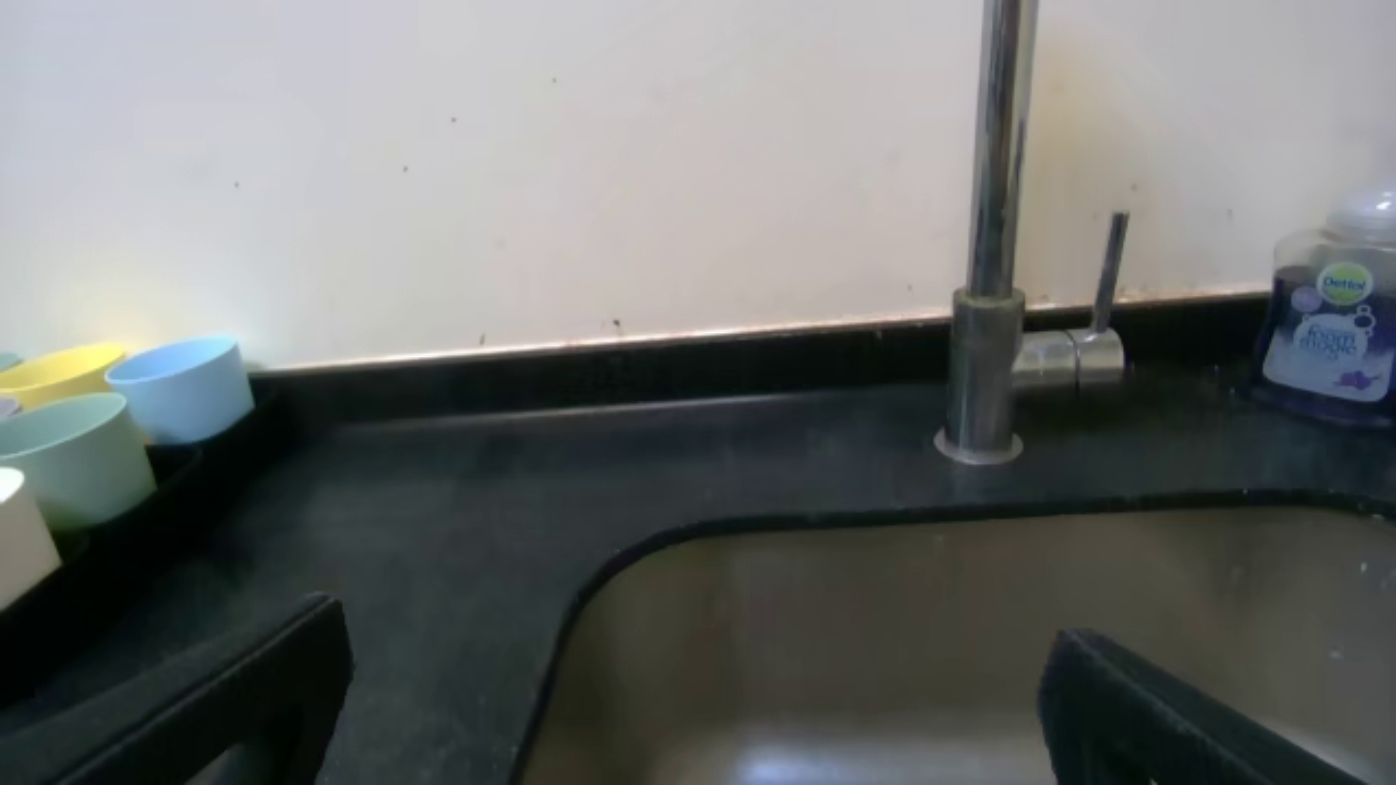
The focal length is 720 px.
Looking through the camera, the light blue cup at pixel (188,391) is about 45.7 cm away.
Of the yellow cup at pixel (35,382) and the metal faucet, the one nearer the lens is the metal faucet.
